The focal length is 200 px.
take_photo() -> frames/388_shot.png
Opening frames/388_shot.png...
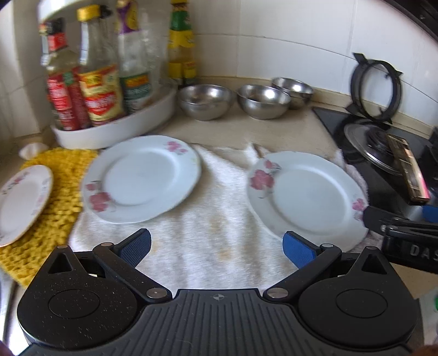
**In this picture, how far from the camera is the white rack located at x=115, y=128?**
The camera is 30.1 centimetres from the white rack located at x=115, y=128.

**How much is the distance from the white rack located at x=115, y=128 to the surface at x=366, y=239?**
It's about 40.3 centimetres.

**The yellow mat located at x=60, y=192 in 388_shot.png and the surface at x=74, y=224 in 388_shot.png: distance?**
7.4 centimetres or so.

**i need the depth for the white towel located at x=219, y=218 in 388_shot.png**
The camera is 23.5 centimetres from the white towel located at x=219, y=218 in 388_shot.png.

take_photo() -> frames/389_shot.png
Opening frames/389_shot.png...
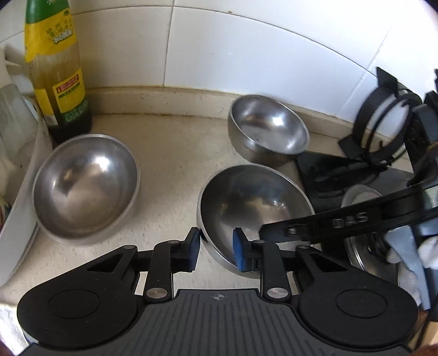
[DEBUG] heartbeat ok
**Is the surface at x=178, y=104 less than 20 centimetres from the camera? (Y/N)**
N

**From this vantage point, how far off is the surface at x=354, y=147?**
About 33.8 centimetres.

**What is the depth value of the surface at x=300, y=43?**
The surface at x=300, y=43 sits about 22.2 centimetres away.

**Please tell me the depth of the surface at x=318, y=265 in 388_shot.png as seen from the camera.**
The camera is 7.9 centimetres from the surface at x=318, y=265 in 388_shot.png.

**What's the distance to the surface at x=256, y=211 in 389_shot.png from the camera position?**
Depth: 17.7 centimetres.

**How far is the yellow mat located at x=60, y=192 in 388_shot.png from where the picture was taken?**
It's roughly 24.2 centimetres from the lens.

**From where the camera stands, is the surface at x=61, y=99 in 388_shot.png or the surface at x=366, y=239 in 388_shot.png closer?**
The surface at x=366, y=239 in 388_shot.png is nearer.

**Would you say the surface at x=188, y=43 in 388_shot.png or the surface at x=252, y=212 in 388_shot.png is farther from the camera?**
the surface at x=188, y=43 in 388_shot.png

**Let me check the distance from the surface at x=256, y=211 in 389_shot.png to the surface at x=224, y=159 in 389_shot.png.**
My estimate is 11.5 centimetres.

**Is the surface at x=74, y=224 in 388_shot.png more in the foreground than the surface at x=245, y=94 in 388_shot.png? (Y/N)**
Y

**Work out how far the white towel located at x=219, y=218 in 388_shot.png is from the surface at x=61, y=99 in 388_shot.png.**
Looks like 31.2 centimetres.

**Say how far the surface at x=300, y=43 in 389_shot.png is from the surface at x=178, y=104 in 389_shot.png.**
It comes to 20.4 centimetres.

